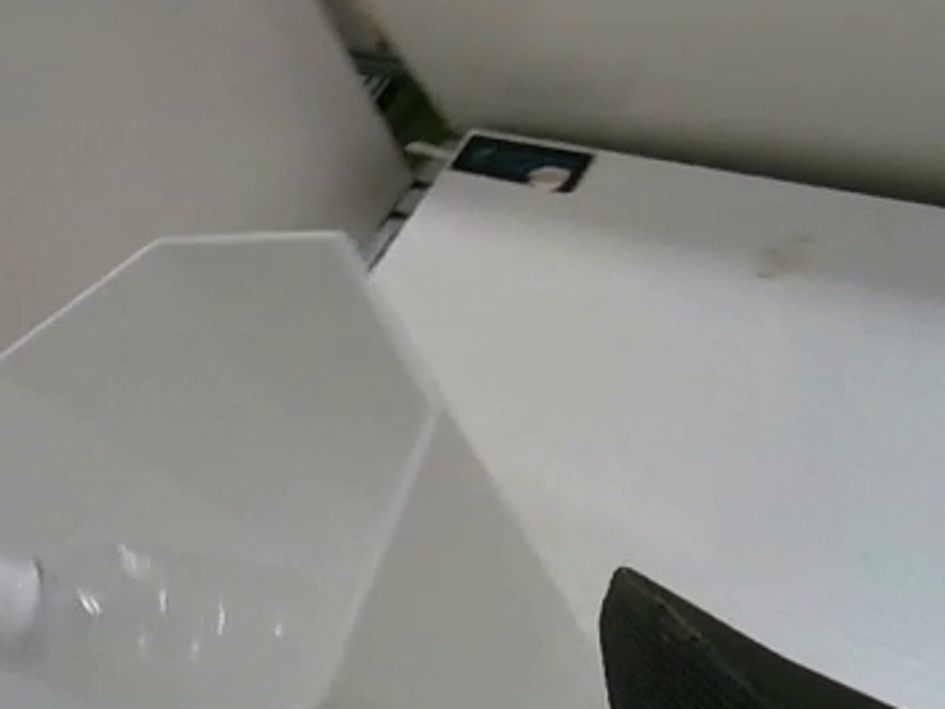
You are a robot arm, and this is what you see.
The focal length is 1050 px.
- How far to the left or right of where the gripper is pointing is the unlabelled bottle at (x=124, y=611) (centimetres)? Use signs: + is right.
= -8.4
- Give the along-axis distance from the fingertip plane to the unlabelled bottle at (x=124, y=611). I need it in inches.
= 6.3
